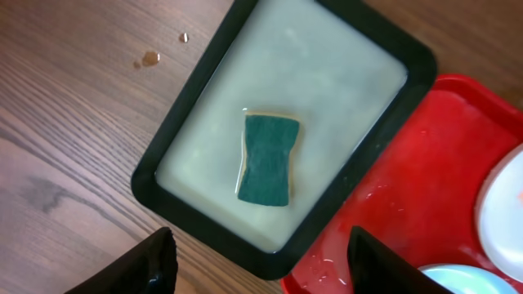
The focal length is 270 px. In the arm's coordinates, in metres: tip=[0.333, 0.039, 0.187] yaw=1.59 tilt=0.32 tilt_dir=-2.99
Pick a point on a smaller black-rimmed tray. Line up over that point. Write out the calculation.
Smaller black-rimmed tray: at (270, 265)
Where the gripper would land: (269, 159)
Gap right in the picture ≈ 0.002 m
Gap up in the picture ≈ -0.119 m
Picture right, in the arm's axes = (cos(yaw), sin(yaw)) = (cos(1.59), sin(1.59)) = (-0.019, 1.000)
Picture up, in the arm's axes = (-sin(yaw), cos(yaw)) = (-1.000, -0.019)
Move = gap right · picture right + gap up · picture up = 0.002 · (-0.019, 1.000) + (-0.119) · (-1.000, -0.019) = (0.119, 0.004) m
Goal = tip + move = (0.333, 0.039) + (0.119, 0.004) = (0.452, 0.043) m
Distance to move = √(0.119² + 0.004²) = 0.119 m
Already lined up (within 0.02 m)? 0.119 ≥ 0.02, so no
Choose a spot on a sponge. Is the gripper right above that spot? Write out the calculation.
Sponge: at (271, 130)
Where the gripper would land: (269, 159)
Gap right in the picture ≈ 0.003 m
Gap up in the picture ≈ 0.028 m
Picture right, in the arm's axes = (cos(yaw), sin(yaw)) = (cos(1.59), sin(1.59)) = (-0.019, 1.000)
Picture up, in the arm's axes = (-sin(yaw), cos(yaw)) = (-1.000, -0.019)
Move = gap right · picture right + gap up · picture up = 0.003 · (-0.019, 1.000) + 0.028 · (-1.000, -0.019) = (-0.028, 0.002) m
Goal = tip + move = (0.333, 0.039) + (-0.028, 0.002) = (0.305, 0.041) m
Distance to move = √((-0.028)² + 0.002²) = 0.028 m
Lined up (within 0.02 m)? 0.028 ≥ 0.02, so no
